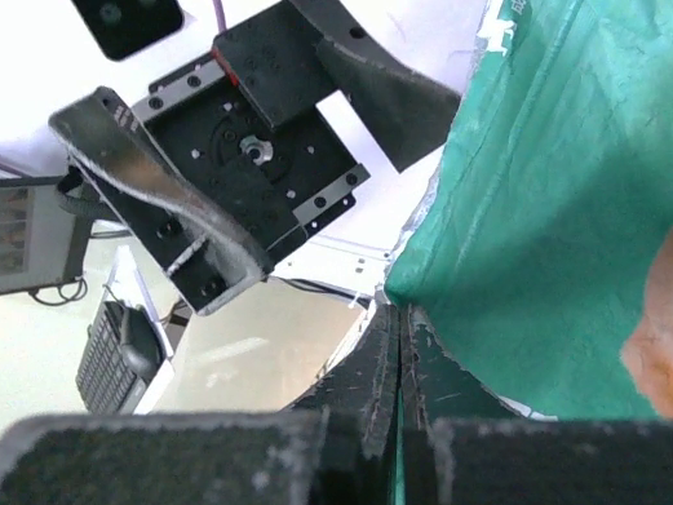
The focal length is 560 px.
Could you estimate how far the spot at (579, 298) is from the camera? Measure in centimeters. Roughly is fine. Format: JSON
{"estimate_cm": 15}

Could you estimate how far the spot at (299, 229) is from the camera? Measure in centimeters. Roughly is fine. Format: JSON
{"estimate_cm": 26}

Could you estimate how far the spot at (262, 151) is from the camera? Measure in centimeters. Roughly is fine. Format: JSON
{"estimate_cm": 27}

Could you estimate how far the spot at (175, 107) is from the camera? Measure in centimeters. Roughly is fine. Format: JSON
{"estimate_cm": 26}

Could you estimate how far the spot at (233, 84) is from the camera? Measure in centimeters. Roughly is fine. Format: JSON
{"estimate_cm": 27}

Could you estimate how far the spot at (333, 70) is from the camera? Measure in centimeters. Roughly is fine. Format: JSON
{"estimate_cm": 26}

